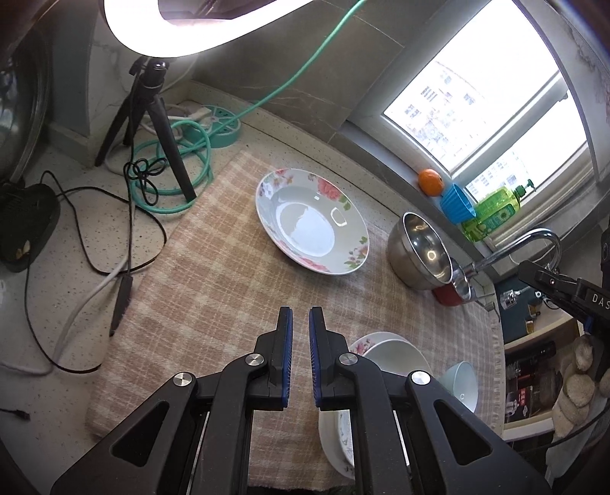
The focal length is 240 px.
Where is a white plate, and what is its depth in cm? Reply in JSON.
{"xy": [305, 215], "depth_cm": 34.7}
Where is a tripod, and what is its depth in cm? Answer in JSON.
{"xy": [147, 100], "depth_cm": 17.1}
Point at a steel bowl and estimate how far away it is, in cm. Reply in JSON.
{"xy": [411, 263], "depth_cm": 33.5}
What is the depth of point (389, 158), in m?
0.522
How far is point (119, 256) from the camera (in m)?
0.220
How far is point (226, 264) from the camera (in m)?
0.255
